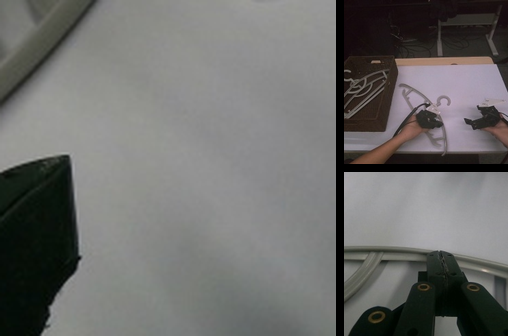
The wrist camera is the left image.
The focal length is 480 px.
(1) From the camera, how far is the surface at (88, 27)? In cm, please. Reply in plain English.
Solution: Looking through the camera, the surface at (88, 27) is about 19.9 centimetres away.
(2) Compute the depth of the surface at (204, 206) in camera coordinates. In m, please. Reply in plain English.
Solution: The z-distance from the camera to the surface at (204, 206) is 0.150 metres.
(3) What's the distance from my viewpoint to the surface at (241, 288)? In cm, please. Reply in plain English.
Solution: Measured from the camera, the surface at (241, 288) is 13.5 centimetres away.
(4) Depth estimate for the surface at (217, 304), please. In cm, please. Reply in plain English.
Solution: Relative to the camera, the surface at (217, 304) sits at a depth of 13.5 centimetres.
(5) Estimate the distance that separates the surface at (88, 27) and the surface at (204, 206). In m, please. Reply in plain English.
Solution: The surface at (88, 27) and the surface at (204, 206) sit about 0.095 metres from each other.
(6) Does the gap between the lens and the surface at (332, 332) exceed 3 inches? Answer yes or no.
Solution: Yes
